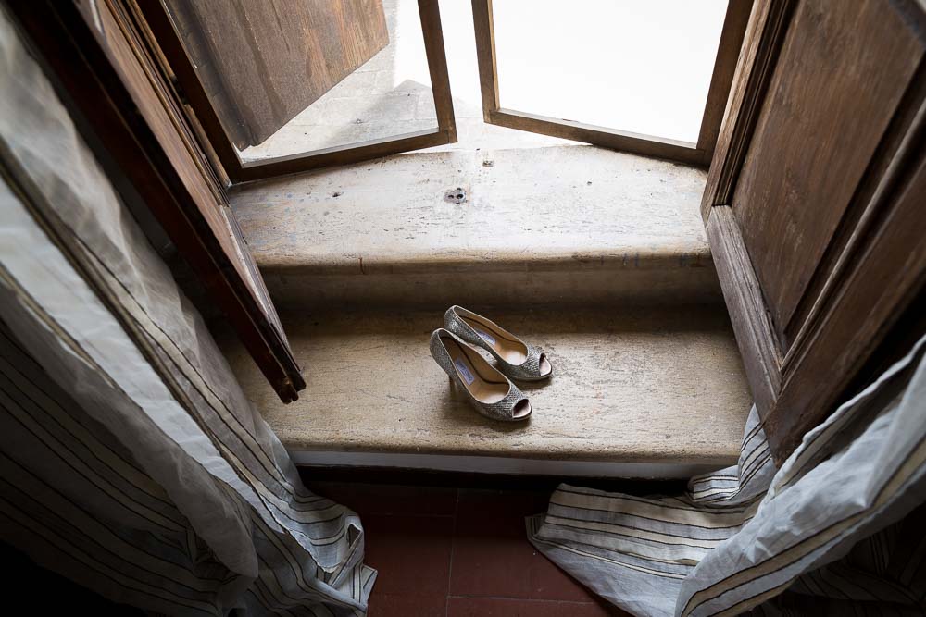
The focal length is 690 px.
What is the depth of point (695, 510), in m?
1.094
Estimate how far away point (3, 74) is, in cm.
64.4
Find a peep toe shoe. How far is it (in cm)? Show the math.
Position in the image: (499, 345)
Endpoints: (446, 312), (548, 376)
Size in the image = √((548 − 446)² + (376 − 312)²) = 120 px
Physical size ≈ 21.2 cm
Depth = focal length × physical size ÷ size in the image = 690 × 21.2 ÷ 120 = 121.9 cm
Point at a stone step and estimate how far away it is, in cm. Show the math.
Position in the image: (574, 419)
Endpoints: (244, 389), (748, 397)
Size in the image = √((748 − 244)² + (397 − 389)²) = 504 px
Physical size ≈ 86.2 cm
Depth = focal length × physical size ÷ size in the image = 690 × 86.2 ÷ 504 = 118.0 cm
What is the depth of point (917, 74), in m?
0.673
